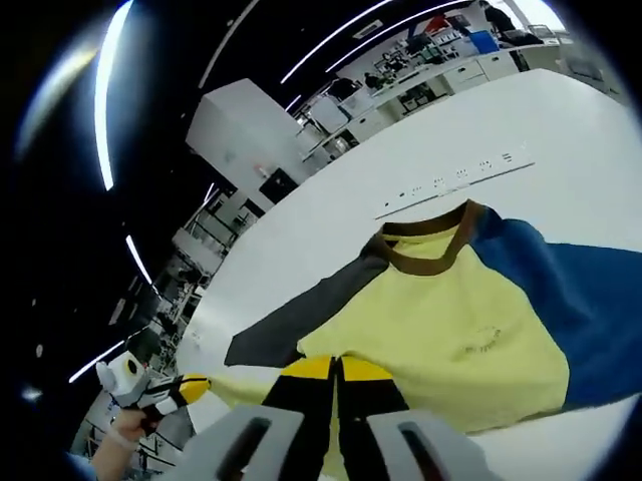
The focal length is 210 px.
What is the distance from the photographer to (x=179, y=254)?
16.044 ft

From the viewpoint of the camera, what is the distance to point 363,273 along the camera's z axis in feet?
0.95

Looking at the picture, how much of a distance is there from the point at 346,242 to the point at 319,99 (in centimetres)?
215.4

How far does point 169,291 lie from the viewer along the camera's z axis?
4.48 meters

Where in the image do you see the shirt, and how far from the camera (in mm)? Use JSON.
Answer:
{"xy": [441, 321], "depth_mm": 163}

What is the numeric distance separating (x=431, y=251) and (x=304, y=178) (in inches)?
104.22

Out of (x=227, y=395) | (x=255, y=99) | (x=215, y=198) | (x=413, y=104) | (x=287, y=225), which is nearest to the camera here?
(x=227, y=395)

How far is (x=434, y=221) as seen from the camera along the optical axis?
0.23m

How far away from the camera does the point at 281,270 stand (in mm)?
530

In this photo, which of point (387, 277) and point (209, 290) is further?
point (209, 290)

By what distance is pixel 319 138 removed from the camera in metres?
2.21

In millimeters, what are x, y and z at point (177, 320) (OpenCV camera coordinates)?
(-3686, 1494, 3888)

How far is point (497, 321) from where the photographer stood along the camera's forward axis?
0.399ft

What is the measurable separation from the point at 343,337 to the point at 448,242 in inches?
6.34

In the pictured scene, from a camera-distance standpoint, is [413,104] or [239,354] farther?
[413,104]

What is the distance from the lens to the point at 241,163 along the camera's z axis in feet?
8.41

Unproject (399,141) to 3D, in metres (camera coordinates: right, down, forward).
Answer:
(0.203, -0.348, 0.546)

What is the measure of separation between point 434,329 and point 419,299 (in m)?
0.04
